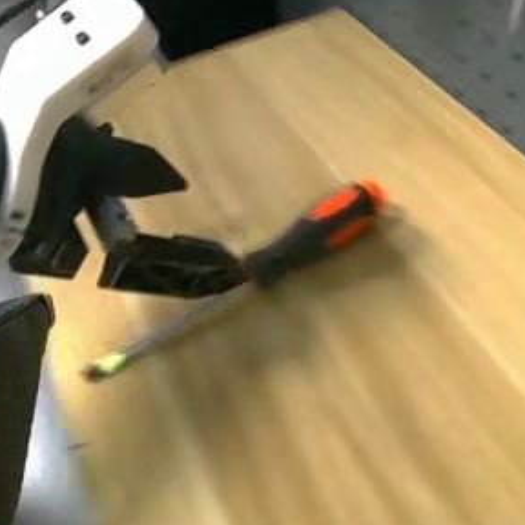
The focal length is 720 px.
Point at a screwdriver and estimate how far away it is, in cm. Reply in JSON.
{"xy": [345, 216], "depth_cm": 37.7}
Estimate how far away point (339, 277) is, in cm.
37.4
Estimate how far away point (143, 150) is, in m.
0.336
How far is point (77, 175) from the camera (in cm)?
29.4
